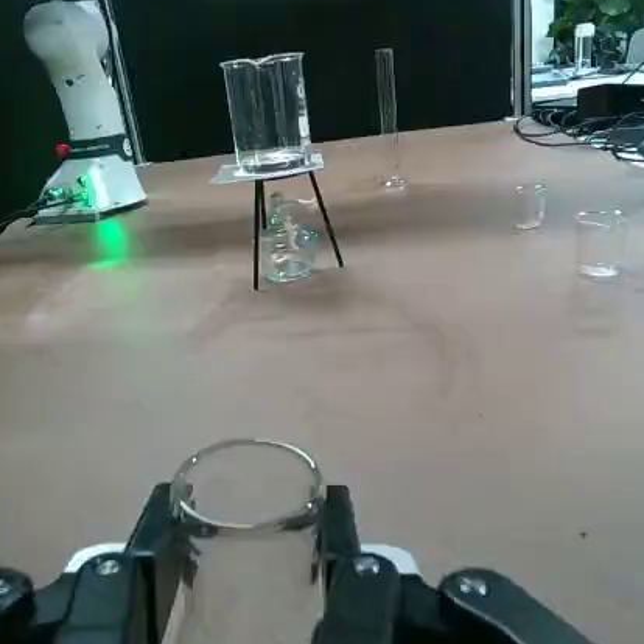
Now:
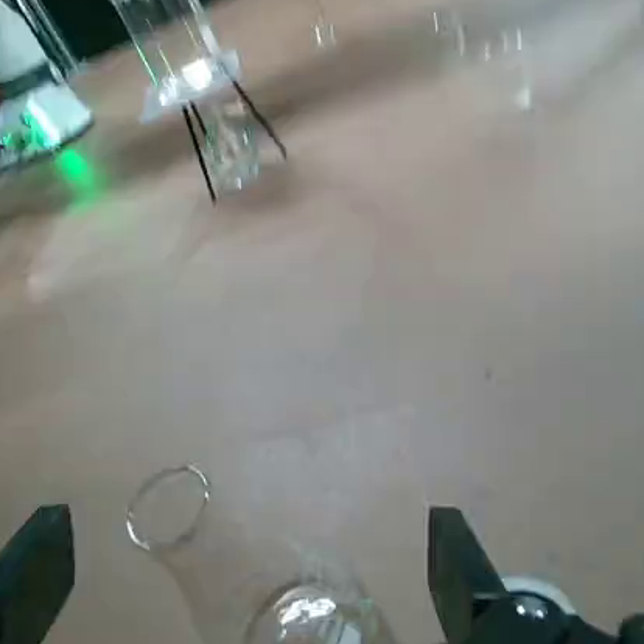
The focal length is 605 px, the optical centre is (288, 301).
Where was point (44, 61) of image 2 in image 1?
[121, 135]
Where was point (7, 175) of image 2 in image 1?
[42, 226]
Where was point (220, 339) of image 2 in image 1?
[231, 423]
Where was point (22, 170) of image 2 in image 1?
[59, 225]
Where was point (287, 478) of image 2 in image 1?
hidden
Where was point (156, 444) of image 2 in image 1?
[121, 522]
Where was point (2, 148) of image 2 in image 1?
[49, 199]
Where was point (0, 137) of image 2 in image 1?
[51, 190]
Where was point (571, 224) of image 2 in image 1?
out of view
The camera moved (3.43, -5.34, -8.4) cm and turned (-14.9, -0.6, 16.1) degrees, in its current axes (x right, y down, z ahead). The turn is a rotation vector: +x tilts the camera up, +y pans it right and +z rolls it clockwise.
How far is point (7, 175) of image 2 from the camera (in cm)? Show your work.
In image 1: (42, 226)
Lens distortion: small
Corrected for the turn = (42, 226) rotated by (14.9, 0.6, -16.1) degrees = (2, 137)
Disparity in y = 137 - 175 = -38 px
Pixels from centre = 137 - 301 = -164 px
Depth = (focal length * move down - pixels from centre * move ahead) / disparity = (605 * (-5.34) - (-164) * (-8.4)) / (-38) = (-3230.7 - 1377.6) / (-38) = -4608.3 / (-38) = 121.3 cm
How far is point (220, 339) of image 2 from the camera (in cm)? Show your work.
In image 1: (231, 423)
Lens distortion: small
Corrected for the turn = (231, 423) rotated by (14.9, 0.6, -16.1) degrees = (252, 276)
Disparity in y = 276 - 339 = -63 px
Pixels from centre = 276 - 301 = -25 px
Depth = (focal length * move down - pixels from centre * move ahead) / disparity = (605 * (-5.34) - (-25) * (-8.4)) / (-63) = (-3230.7 - 210) / (-63) = -3440.7 / (-63) = 54.6 cm
